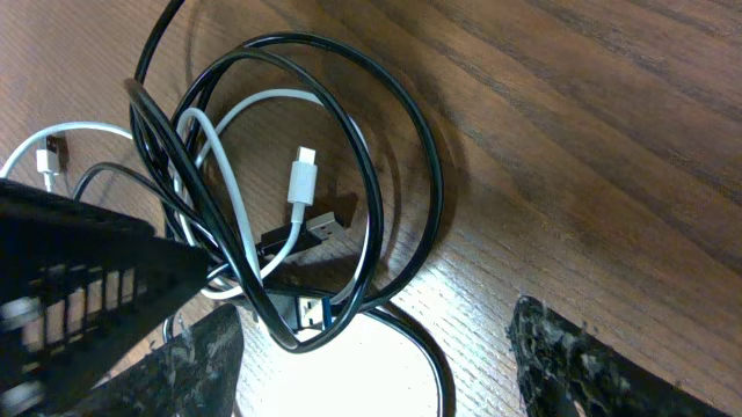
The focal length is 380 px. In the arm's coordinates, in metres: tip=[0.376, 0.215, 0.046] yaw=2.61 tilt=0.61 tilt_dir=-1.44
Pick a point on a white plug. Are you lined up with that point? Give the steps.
White plug: at (300, 180)
Spot straight below the gripper: (423, 303)
Error right in the image ~ -0.045 m
Error up in the image ~ 0.048 m
Image right, in the arm's axes = (cos(yaw), sin(yaw)) = (cos(2.61), sin(2.61)) = (-0.862, 0.507)
Image up, in the arm's axes = (-sin(yaw), cos(yaw)) = (-0.507, -0.862)
Move = error right * image right + error up * image up = -0.045 * (-0.862, 0.507) + 0.048 * (-0.507, -0.862) = (0.014, -0.064) m
Goal = tip + move = (0.376, 0.215) + (0.014, -0.064) = (0.390, 0.151) m
Length of the move = sqrt(0.014**2 + (-0.064)**2) = 0.066 m
Lined up (within 0.02 m)? 0.066 >= 0.02, so no
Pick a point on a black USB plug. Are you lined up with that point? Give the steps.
Black USB plug: at (304, 312)
Spot straight below the gripper: (423, 303)
Error right in the image ~ -0.048 m
Error up in the image ~ -0.006 m
Image right, in the arm's axes = (cos(yaw), sin(yaw)) = (cos(2.61), sin(2.61)) = (-0.862, 0.507)
Image up, in the arm's axes = (-sin(yaw), cos(yaw)) = (-0.507, -0.862)
Move = error right * image right + error up * image up = -0.048 * (-0.862, 0.507) + (-0.006) * (-0.507, -0.862) = (0.044, -0.019) m
Goal = tip + move = (0.376, 0.215) + (0.044, -0.019) = (0.420, 0.196) m
Length of the move = sqrt(0.044**2 + (-0.019)**2) = 0.048 m
Lined up (within 0.02 m)? 0.048 >= 0.02, so no
